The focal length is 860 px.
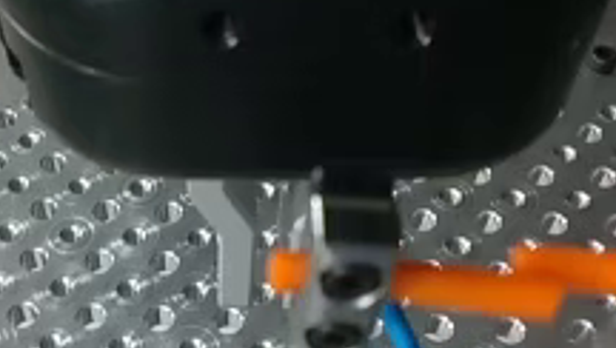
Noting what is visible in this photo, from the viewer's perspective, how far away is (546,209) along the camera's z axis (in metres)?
0.285

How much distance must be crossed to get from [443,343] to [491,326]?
15mm

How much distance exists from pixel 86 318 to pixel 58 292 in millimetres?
13

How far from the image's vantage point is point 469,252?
27.0 centimetres

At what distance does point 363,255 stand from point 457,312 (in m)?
0.207

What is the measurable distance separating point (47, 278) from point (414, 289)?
0.688ft

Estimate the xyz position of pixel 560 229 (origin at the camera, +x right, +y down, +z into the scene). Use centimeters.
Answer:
(7.8, 1.8, 28.0)

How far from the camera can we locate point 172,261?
0.260 m

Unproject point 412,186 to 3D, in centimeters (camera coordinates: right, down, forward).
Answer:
(3.3, 0.4, 28.7)

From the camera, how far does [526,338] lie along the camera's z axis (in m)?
0.251

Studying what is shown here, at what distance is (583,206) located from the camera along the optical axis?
0.943 ft

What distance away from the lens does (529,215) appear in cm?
28.2

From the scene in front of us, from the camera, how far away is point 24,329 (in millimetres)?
238

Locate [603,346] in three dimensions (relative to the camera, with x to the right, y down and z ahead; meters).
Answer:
(0.023, 0.014, 0.071)

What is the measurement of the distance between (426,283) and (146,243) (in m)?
0.211

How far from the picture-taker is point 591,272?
0.062 m

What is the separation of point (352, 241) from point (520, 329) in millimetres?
210

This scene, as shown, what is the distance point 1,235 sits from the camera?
0.854 ft
